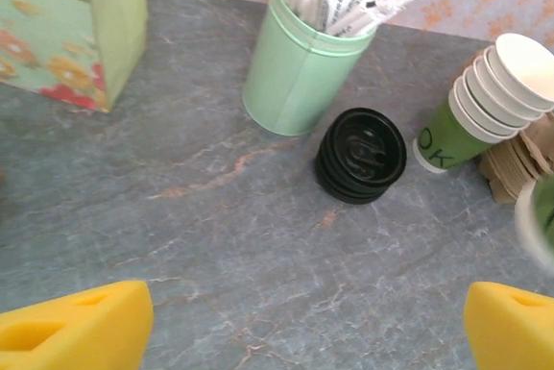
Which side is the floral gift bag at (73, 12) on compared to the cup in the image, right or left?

Left

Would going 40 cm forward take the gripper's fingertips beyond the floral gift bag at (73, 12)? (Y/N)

Y

